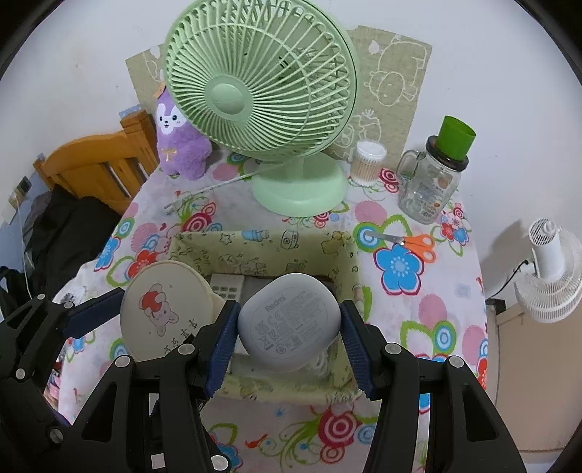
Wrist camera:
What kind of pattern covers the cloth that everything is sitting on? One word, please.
Floral
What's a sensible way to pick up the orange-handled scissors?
By the handles, keeping the blades closed
Checking: how far is the spot at <289, 322> from my camera right now, in cm?
~10.3 cm
Give the depth of the fabric bin at <262, 251> relative to the camera. (in cm)
~23.8 cm
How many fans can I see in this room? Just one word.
Two
